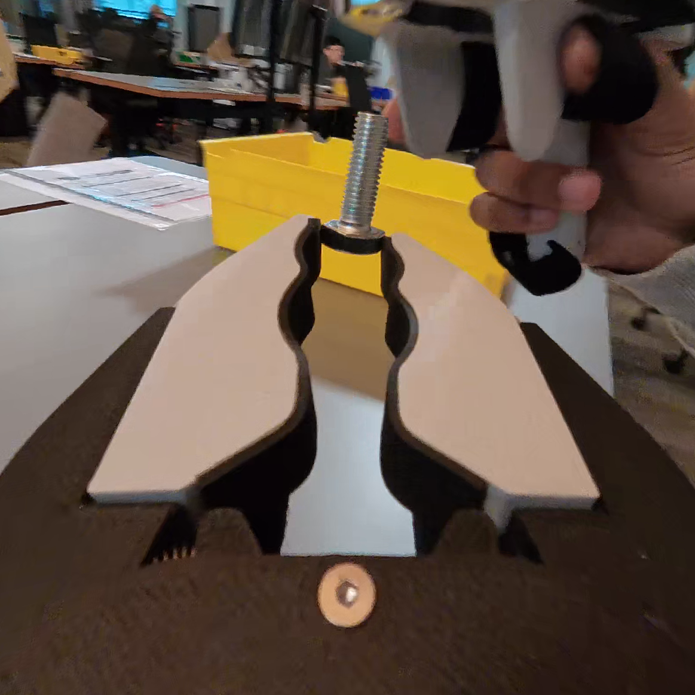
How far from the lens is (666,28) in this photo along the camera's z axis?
0.158 m

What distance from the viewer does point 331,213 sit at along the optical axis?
399 millimetres

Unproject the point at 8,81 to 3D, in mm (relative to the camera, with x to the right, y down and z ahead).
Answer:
(-268, -213, 353)

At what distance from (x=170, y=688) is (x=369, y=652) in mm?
18

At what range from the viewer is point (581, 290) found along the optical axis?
51.2 centimetres

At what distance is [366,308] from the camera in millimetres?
410

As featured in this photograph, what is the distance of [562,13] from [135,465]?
0.515ft

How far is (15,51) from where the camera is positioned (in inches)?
158.61

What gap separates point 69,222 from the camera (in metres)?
0.489

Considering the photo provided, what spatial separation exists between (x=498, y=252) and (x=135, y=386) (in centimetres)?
18.2

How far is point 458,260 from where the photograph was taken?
0.374m

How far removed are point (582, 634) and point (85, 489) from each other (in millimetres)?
61

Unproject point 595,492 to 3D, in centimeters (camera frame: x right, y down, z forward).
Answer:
(3.3, 1.8, 6.7)

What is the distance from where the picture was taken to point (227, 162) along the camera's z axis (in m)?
0.417

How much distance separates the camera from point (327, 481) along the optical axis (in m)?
0.245

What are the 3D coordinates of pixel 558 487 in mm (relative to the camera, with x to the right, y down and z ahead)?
(28, 17, 68)
